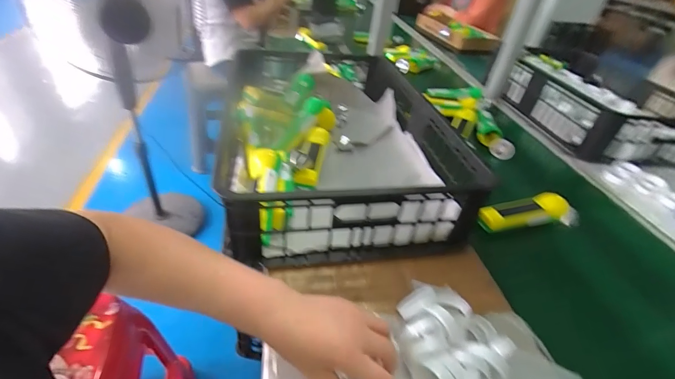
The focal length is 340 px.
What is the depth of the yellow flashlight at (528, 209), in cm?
62.3
